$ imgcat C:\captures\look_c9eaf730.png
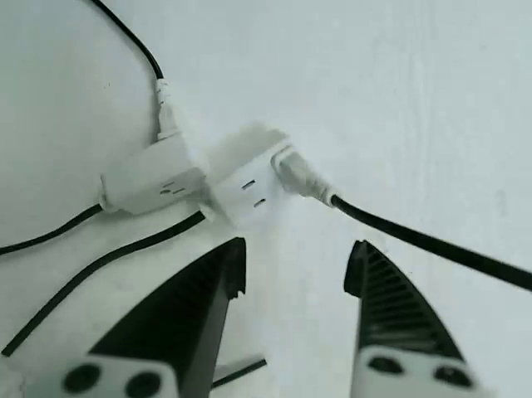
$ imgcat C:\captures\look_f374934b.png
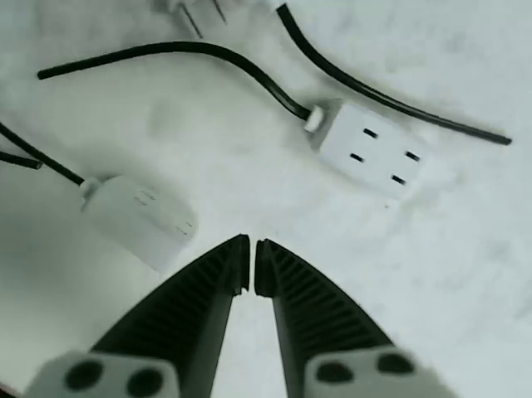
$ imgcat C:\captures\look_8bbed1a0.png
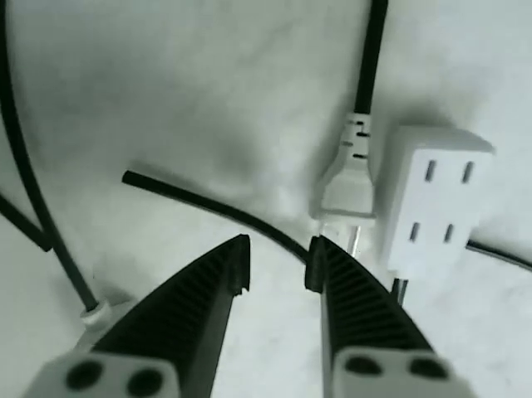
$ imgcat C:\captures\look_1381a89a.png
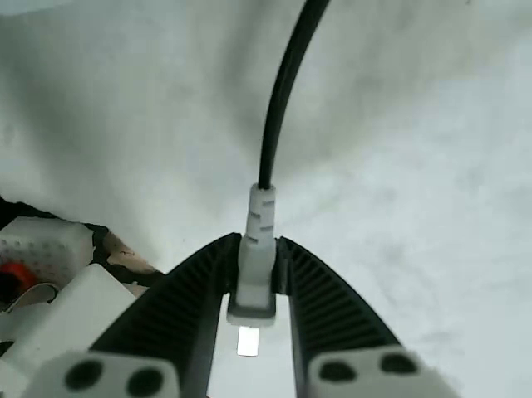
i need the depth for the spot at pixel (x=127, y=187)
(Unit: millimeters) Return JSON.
{"estimate_mm": 168}

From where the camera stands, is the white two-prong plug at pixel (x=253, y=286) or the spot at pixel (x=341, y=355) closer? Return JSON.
{"estimate": "spot at pixel (x=341, y=355)"}

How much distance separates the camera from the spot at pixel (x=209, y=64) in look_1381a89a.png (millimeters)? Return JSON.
{"estimate_mm": 122}

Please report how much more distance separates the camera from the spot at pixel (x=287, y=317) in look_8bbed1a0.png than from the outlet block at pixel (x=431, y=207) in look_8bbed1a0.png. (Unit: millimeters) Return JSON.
{"estimate_mm": 38}

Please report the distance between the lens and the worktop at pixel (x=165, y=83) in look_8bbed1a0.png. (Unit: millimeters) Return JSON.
{"estimate_mm": 132}

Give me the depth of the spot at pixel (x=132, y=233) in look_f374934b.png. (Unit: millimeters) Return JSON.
{"estimate_mm": 167}

